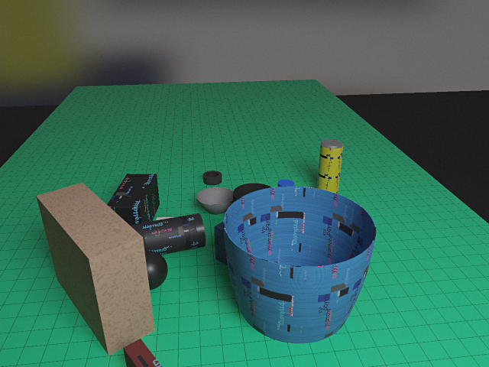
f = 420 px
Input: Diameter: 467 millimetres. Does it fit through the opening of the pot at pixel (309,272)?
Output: No
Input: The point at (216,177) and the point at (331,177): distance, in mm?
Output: 290 millimetres
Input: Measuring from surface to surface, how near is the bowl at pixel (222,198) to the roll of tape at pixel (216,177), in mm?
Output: 83 millimetres
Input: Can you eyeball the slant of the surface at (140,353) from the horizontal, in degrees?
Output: 0 degrees
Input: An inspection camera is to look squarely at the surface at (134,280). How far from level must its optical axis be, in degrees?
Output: 0 degrees
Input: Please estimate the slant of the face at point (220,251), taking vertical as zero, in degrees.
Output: 0 degrees
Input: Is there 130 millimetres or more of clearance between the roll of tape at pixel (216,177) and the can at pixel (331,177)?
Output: Yes
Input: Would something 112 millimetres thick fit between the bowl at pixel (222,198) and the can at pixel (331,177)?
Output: Yes
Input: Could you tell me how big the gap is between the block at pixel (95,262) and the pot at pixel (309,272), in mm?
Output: 116 millimetres
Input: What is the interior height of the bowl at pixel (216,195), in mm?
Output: 34 millimetres
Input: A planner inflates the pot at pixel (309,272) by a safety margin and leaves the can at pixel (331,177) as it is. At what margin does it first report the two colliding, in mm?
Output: 265 millimetres
